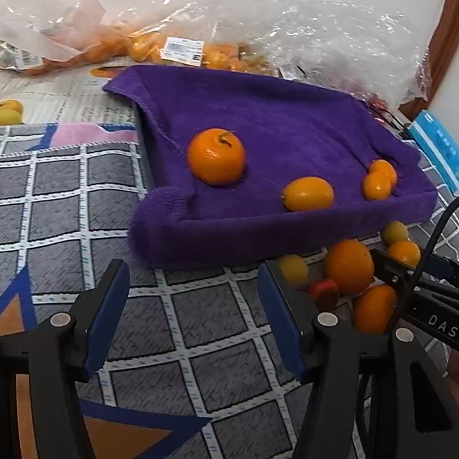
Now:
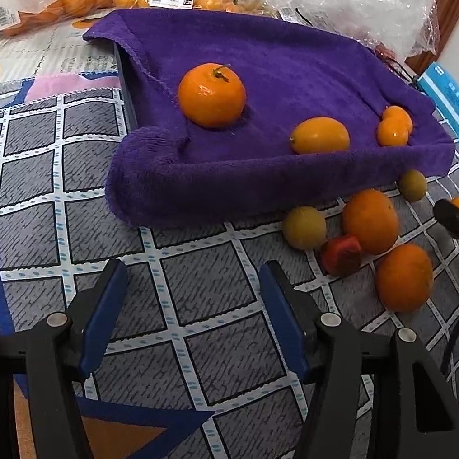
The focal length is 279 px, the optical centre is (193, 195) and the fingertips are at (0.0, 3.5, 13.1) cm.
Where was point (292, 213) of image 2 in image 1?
[280, 260]
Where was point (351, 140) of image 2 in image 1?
[336, 196]
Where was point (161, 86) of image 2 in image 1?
[174, 145]
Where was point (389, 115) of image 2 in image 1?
[375, 169]
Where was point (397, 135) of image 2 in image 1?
[380, 189]
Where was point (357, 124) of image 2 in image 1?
[345, 178]
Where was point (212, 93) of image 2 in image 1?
[217, 157]
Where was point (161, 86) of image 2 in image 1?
[173, 145]
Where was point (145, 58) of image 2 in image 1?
[159, 117]
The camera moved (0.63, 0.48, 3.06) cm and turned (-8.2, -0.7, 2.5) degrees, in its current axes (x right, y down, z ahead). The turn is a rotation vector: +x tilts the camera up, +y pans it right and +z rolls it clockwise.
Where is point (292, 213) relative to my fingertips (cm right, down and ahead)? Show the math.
Same point in image 1: (280, 260)
Lens distortion: small
With the camera's turn undone = (280, 260) rotated by (8.2, 0.7, -2.5) degrees = (284, 215)
Shift in x = 284 - 292 = -8 px, too small to triangulate
Depth by eye ~ 13.8 cm
Right of the camera ~ 5.1 cm
Down from the camera ~ 0.9 cm
From the fingertips = (right, down, depth) - fingertips = (5.1, 0.9, 13.8) - (0.0, 3.5, 13.1) = (5.1, -2.6, 0.7) cm
Is that point where the fingertips would close? no
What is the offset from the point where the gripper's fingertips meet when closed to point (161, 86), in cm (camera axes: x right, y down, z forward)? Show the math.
Same point in image 1: (174, 145)
Lens distortion: too large to triangulate
Depth by eye ~ 17.7 cm
Right of the camera ~ -2.2 cm
Down from the camera ~ -7.3 cm
From the fingertips = (right, down, depth) - fingertips = (-2.2, -7.3, 17.7) - (0.0, 3.5, 13.1) = (-2.2, -10.8, 4.6) cm
Is that point where the fingertips would close? no
